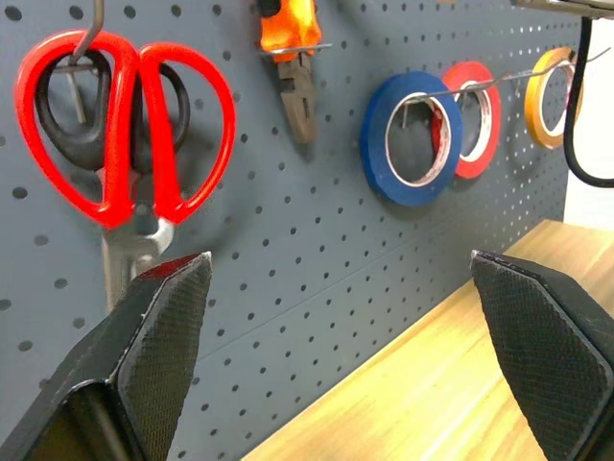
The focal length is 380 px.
nearest to cam (the surface at (318, 254)|the surface at (166, 414)):
The surface at (166, 414)
the surface at (243, 123) distance to camera:
24 centimetres
the surface at (35, 348) depth:
20 centimetres
the surface at (220, 264) or the surface at (120, 179) nearer camera:
The surface at (120, 179)
